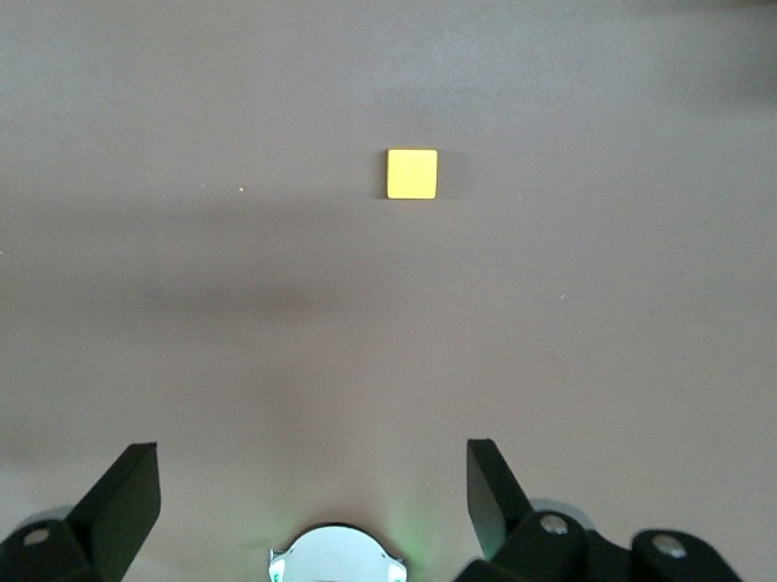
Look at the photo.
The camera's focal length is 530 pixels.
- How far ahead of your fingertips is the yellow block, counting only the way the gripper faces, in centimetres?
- Approximately 39.5 centimeters
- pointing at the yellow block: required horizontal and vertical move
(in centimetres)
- 8.2 centimeters right; 10.9 centimeters up
